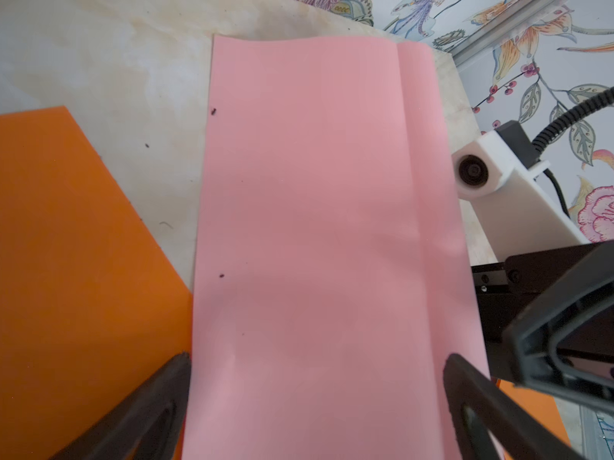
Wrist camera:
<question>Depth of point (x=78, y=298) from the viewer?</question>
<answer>I'd estimate 8.7 centimeters.</answer>
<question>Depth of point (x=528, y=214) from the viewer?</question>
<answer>I'd estimate 13.4 centimeters.</answer>
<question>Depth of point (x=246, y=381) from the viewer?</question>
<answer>I'd estimate 11.0 centimeters.</answer>
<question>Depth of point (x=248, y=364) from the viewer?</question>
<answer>I'd estimate 11.2 centimeters.</answer>
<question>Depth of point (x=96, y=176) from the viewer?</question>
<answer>I'd estimate 9.7 centimeters.</answer>
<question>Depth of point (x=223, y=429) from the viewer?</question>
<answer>I'd estimate 10.2 centimeters.</answer>
